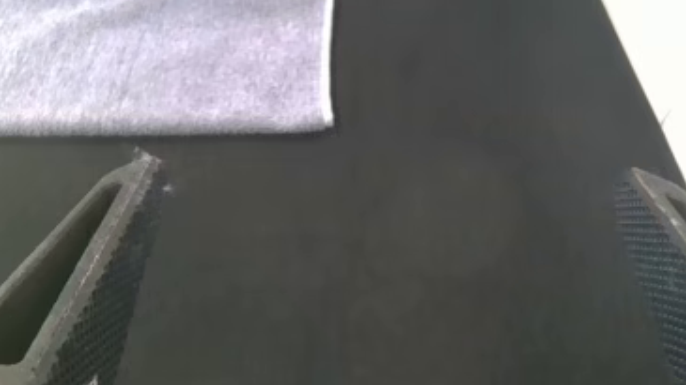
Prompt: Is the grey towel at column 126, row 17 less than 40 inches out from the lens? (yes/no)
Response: yes

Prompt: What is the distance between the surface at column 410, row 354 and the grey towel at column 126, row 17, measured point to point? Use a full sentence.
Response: The direct distance between the surface at column 410, row 354 and the grey towel at column 126, row 17 works out to 13.5 inches.

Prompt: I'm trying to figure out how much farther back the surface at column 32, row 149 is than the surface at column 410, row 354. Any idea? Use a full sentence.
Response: In this image, the surface at column 32, row 149 is behind the surface at column 410, row 354 by roughly 3.4 inches.

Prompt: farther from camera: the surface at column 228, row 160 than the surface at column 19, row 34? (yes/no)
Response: no

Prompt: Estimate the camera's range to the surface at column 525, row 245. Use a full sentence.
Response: The z-distance from the camera to the surface at column 525, row 245 is 13.9 inches.

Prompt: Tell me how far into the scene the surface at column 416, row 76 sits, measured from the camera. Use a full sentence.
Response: The depth of the surface at column 416, row 76 is 17.7 inches.

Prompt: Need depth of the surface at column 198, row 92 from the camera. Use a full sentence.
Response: Judging by eye, the surface at column 198, row 92 is 16.9 inches from the camera.

